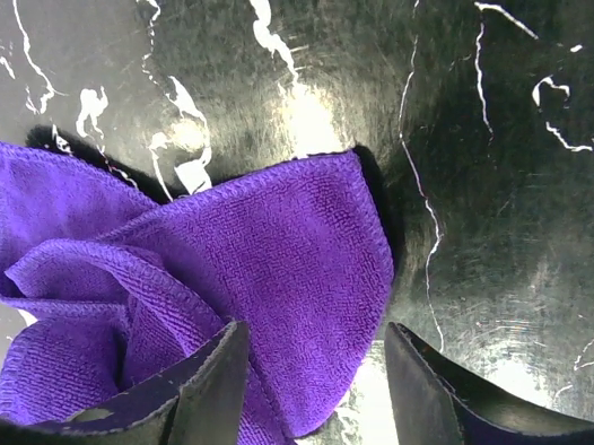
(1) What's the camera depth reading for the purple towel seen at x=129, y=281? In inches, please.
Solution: 5.9in
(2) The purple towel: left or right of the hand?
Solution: Left
